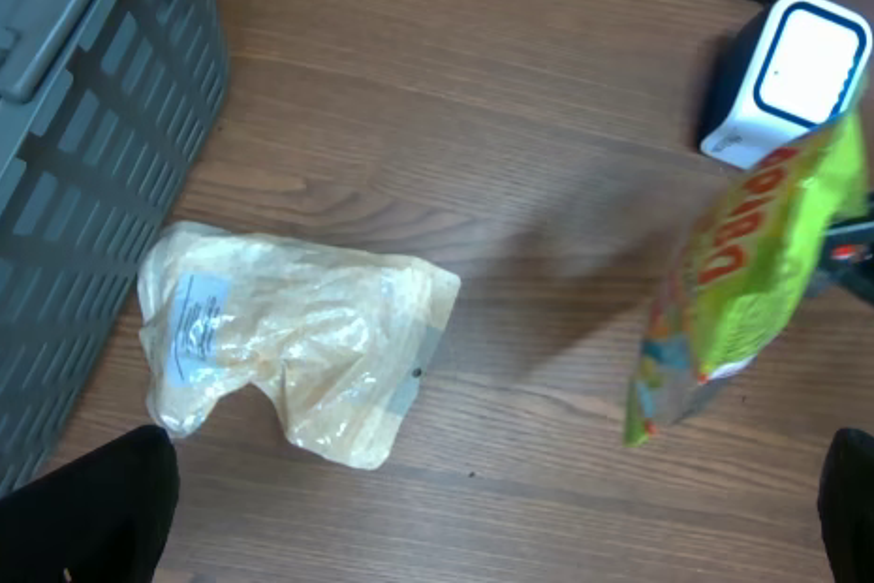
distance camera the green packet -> I'd estimate 20.0 cm.
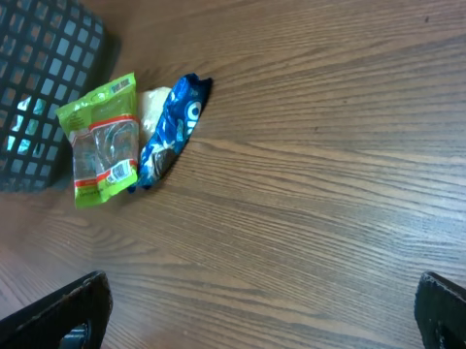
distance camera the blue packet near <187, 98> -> I'd estimate 42.5 cm.
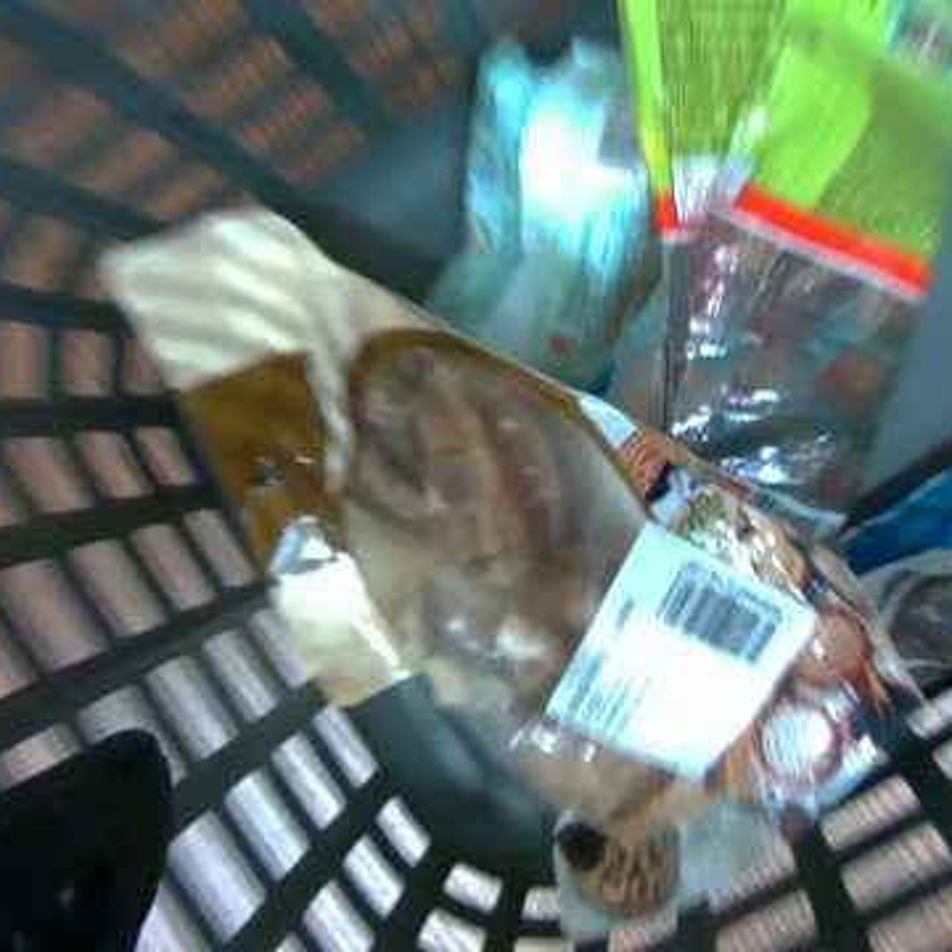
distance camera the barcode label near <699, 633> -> I'd estimate 19.0 cm.
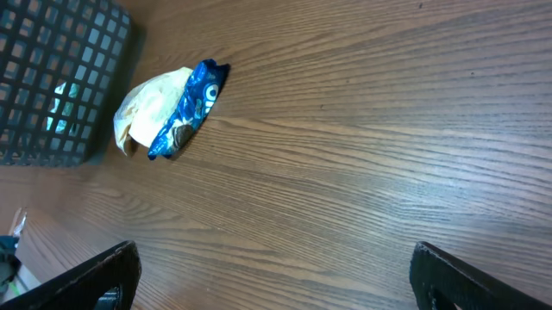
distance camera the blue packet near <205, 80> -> I'd estimate 42.0 cm.
